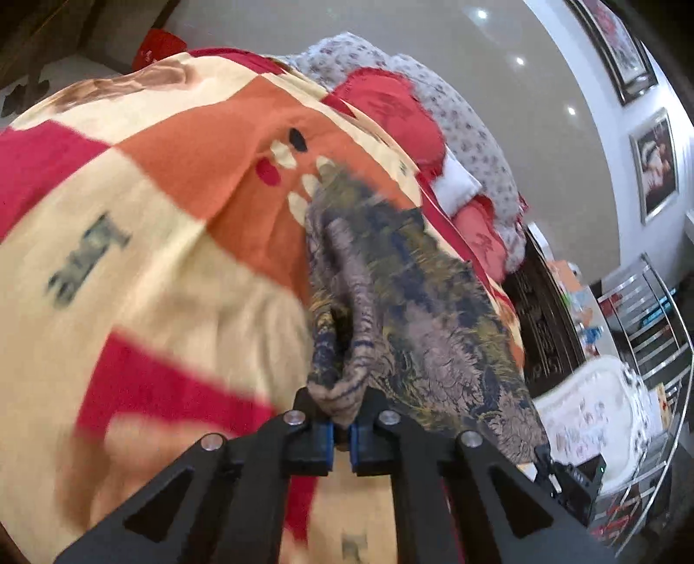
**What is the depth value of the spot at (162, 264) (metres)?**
0.126

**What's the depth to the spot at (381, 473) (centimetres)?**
7.0

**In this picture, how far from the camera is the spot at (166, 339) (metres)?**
0.116

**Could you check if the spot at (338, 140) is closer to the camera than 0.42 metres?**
Yes

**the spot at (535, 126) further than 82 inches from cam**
No

